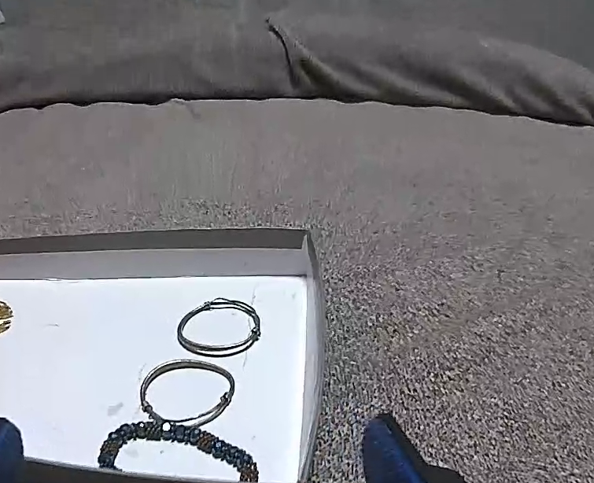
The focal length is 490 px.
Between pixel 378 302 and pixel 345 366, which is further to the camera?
pixel 378 302

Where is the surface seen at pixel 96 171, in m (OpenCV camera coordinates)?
(-0.227, -0.085, 0.521)

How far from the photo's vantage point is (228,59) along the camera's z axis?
2.545 ft

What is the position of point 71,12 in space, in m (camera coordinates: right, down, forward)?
(-0.648, -0.735, 1.269)

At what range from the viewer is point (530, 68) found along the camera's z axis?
74.0cm

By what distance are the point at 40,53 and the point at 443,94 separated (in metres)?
0.764

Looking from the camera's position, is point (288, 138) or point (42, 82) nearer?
point (288, 138)

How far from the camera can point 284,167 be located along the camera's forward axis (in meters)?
0.518

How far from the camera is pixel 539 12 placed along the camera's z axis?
6.822ft

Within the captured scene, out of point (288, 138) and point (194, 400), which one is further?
point (288, 138)

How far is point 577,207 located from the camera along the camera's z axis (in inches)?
17.94

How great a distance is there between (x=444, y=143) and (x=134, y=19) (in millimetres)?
870

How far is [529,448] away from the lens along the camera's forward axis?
203 mm

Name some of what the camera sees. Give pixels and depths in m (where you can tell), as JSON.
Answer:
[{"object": "blue bead bracelet", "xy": [178, 451]}, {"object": "grey blanket", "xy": [468, 332], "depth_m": 0.280}]

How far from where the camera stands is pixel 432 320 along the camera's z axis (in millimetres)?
290

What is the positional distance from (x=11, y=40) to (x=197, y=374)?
1.146 m

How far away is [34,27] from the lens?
1.130m

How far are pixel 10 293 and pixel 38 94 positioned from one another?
64.5cm
